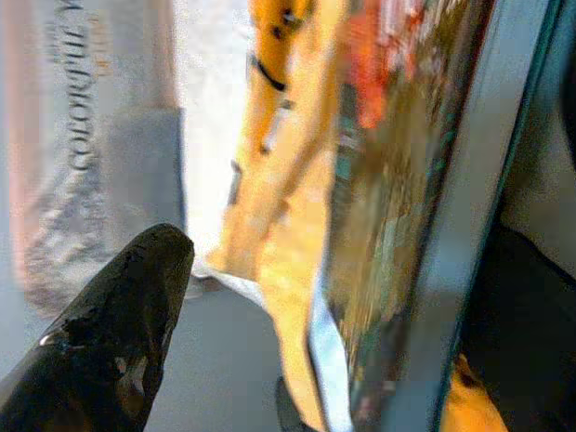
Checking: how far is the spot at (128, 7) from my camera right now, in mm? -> About 997mm from the camera.
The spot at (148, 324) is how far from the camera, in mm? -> 72mm from the camera.
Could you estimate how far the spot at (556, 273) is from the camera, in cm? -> Around 7.0cm.
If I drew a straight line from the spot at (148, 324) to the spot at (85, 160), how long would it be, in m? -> Roughly 1.085m.
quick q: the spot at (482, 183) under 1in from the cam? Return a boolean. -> false
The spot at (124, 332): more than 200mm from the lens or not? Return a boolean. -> false
